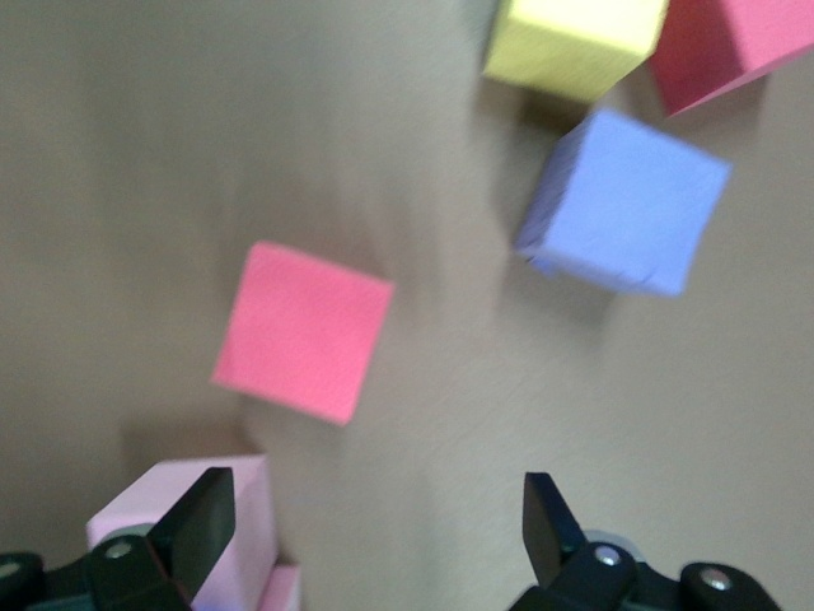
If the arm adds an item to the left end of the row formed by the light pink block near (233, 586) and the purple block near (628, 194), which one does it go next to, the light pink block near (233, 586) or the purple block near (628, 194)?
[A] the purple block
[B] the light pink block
B
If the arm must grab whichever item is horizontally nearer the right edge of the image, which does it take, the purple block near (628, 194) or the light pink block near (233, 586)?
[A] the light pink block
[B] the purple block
B
